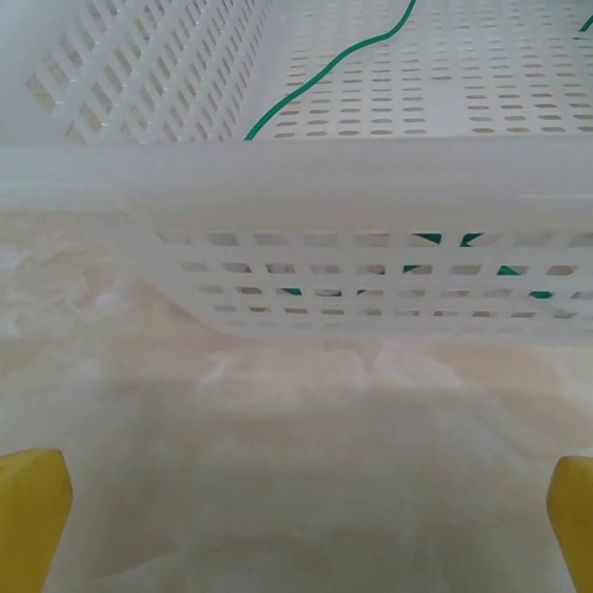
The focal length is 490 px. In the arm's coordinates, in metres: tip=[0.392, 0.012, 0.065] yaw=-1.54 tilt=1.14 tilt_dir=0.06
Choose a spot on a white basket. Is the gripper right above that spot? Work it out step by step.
White basket: pixel (335, 225)
Where the gripper would land: (318, 543)
Offset right in the image ≈ 0.007 m
Offset up in the image ≈ 0.021 m
Image right, in the arm's axes = (cos(yaw), sin(yaw)) = (cos(-1.54), sin(-1.54)) = (0.031, -1.000)
Image up, in the arm's axes = (-sin(yaw), cos(yaw)) = (1.000, 0.031)
Move = offset right × image right + offset up × image up = 0.007 × (0.031, -1.000) + 0.021 × (1.000, 0.031) = (0.021, -0.006) m
Goal = tip + move = (0.392, 0.012) + (0.021, -0.006) = (0.413, 0.006) m
Distance to move = √(0.021² + (-0.006)²) = 0.022 m
Lined up (within 0.02 m)? 0.022 ≥ 0.02, so no
